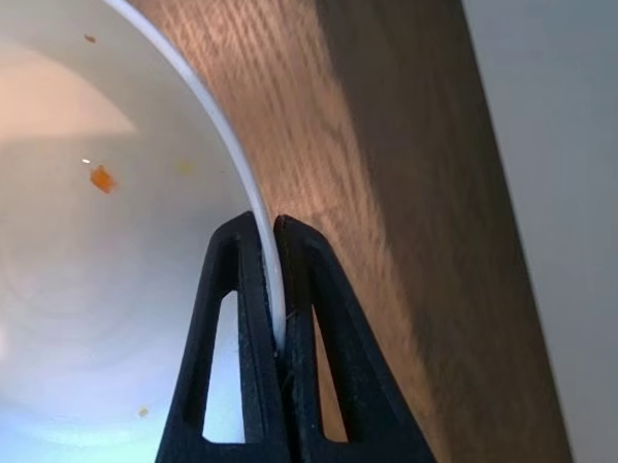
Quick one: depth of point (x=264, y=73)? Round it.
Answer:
The picture puts point (x=264, y=73) at a depth of 48 centimetres.
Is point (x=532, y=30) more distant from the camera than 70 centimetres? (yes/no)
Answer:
no
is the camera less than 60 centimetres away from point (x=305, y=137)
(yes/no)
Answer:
yes
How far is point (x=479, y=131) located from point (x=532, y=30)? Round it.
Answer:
Between point (x=479, y=131) and point (x=532, y=30), the distance is 20 centimetres.
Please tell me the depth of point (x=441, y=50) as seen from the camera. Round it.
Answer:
From where the picture was taken, point (x=441, y=50) is about 51 centimetres away.
